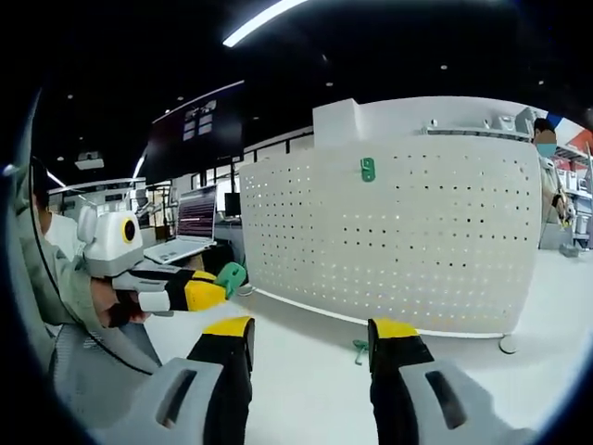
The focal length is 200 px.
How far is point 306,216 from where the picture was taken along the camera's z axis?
0.42 meters

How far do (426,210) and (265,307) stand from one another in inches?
16.83

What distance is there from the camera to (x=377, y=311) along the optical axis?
356mm

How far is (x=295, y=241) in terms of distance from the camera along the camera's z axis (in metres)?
0.45

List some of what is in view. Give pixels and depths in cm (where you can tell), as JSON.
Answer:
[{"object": "white pegboard mounting plate", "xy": [399, 241], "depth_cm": 31.7}, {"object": "small green hook", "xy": [360, 348], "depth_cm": 29.7}, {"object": "person", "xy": [542, 152]}, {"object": "dark screen", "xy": [195, 140], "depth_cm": 65.3}, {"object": "laptop", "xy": [189, 232], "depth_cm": 79.7}]

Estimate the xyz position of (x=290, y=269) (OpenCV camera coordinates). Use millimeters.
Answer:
(-39, 100, 470)

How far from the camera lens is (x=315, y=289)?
438 mm

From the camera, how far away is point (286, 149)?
160.92 inches

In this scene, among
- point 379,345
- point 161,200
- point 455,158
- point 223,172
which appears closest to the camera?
point 379,345

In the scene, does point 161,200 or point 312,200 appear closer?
point 312,200

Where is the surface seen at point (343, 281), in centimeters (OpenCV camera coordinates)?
(7.6, 11.0, 39.2)

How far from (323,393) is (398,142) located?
413 mm

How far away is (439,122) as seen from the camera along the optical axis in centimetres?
196.9

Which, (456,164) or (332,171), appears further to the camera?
(332,171)

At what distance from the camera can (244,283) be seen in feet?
2.02

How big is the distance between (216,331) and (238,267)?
114 mm

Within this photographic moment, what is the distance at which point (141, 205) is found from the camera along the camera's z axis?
353.5 centimetres

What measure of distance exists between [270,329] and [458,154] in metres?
0.49
